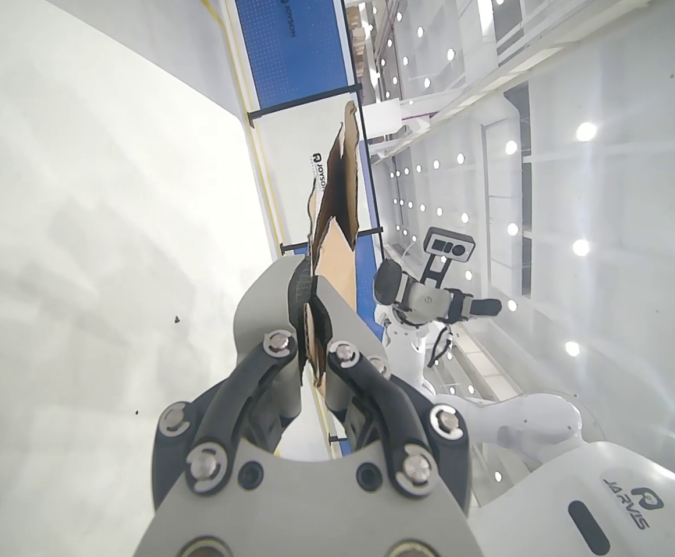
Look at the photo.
**Question:** depth from camera for the surface at (489, 200)
**Answer:** 18.1 ft

**Question:** camera to the surface at (282, 18) longer than camera to the surface at (563, 159)? (Y/N)
**Answer:** N

**Question:** I want the depth gap: how far behind the surface at (138, 403) is the surface at (558, 139)?
**Answer:** 12.2 ft

**Question:** Report the point-to-point distance between the surface at (489, 200) and the surface at (138, 403).
**Answer:** 20.8 ft

**Question:** the surface at (208, 139) or the surface at (202, 409) nearer to camera
**Answer:** The surface at (202, 409)

